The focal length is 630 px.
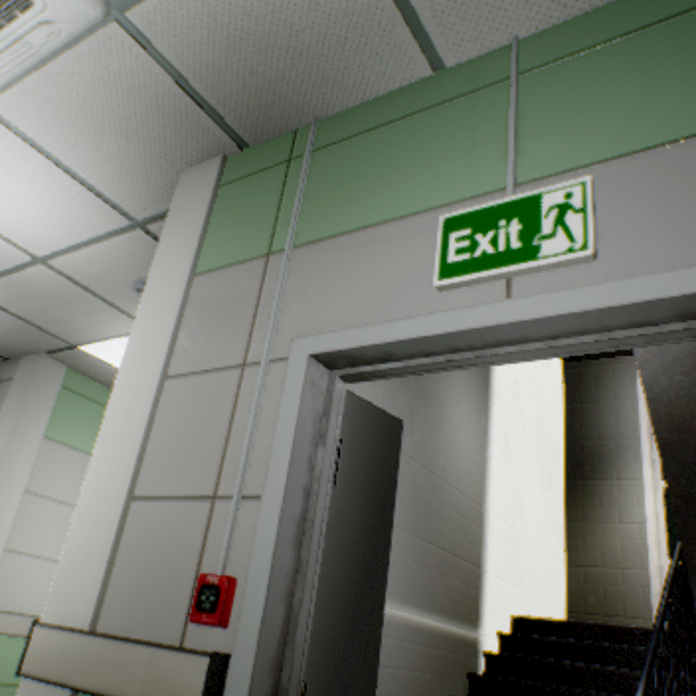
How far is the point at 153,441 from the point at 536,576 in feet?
17.0

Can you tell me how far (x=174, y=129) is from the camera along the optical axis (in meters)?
2.96

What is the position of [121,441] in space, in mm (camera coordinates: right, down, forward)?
(-903, 376, 2491)

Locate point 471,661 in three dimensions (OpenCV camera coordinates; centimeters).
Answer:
(95, 242, 484)

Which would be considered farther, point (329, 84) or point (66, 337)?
point (66, 337)

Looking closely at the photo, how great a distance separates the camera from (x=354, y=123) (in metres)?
2.65

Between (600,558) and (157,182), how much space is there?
20.7 feet

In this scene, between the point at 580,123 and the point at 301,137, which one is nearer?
the point at 580,123

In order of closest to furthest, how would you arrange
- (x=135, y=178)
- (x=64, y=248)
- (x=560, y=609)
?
(x=135, y=178)
(x=64, y=248)
(x=560, y=609)

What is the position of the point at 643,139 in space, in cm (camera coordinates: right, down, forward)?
(85, -60, 186)

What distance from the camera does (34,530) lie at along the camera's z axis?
214 inches

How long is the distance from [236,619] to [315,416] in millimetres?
679

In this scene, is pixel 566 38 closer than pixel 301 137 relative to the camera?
Yes

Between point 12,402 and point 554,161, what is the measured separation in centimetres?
519

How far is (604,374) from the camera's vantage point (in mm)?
8078

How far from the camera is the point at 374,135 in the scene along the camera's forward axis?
2.55 metres

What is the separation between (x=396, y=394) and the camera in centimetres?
439

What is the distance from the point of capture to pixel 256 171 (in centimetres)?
290

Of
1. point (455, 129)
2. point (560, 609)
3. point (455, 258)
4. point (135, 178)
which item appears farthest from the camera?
point (560, 609)

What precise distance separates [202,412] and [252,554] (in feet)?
2.12

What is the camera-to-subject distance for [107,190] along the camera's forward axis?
3.44 metres

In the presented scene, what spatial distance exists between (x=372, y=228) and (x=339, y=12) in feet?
2.62

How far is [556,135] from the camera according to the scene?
6.70 feet
